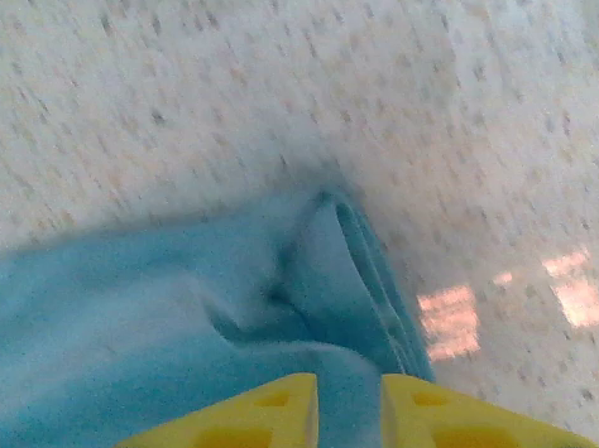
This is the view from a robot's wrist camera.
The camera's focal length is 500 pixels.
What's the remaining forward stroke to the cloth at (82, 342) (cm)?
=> 6.1 centimetres from the fingertips.
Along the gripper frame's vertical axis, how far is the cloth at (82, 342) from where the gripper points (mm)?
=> It's 40 millimetres down.
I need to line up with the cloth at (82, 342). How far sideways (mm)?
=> About 89 millimetres left, I think.
